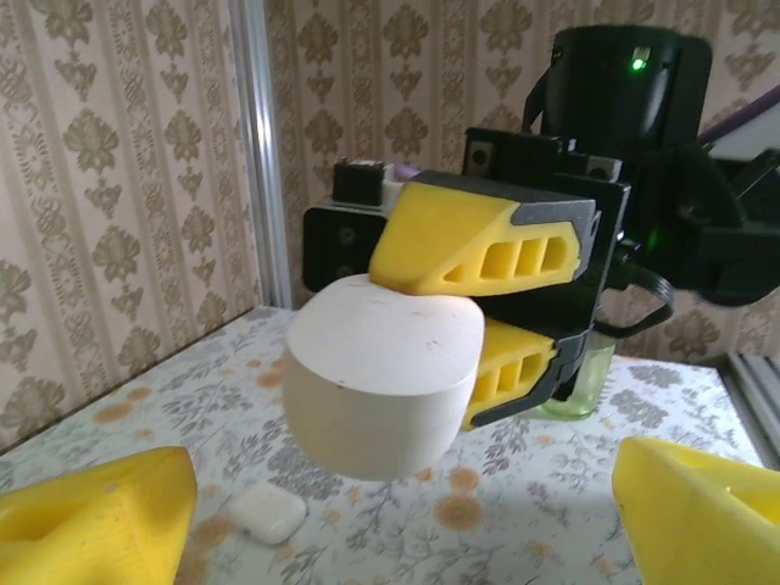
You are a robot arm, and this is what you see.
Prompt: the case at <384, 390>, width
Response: 3.6 centimetres

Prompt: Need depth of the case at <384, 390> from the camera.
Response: 8.2 centimetres

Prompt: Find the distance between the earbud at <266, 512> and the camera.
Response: 37.6 centimetres

